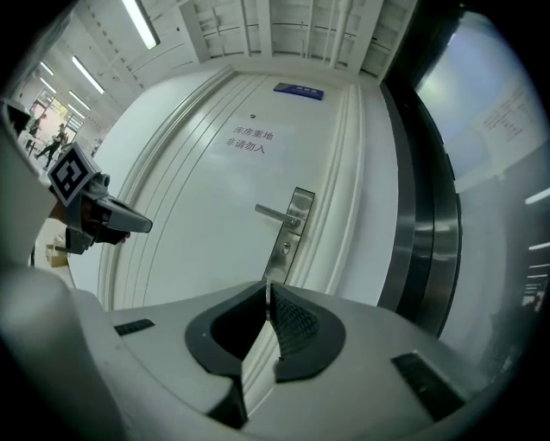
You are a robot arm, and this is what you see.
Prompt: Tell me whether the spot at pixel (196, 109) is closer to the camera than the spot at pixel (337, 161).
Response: no

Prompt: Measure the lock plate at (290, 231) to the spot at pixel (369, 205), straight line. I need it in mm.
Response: roughly 289 millimeters

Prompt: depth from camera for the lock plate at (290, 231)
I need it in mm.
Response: roughly 406 millimeters

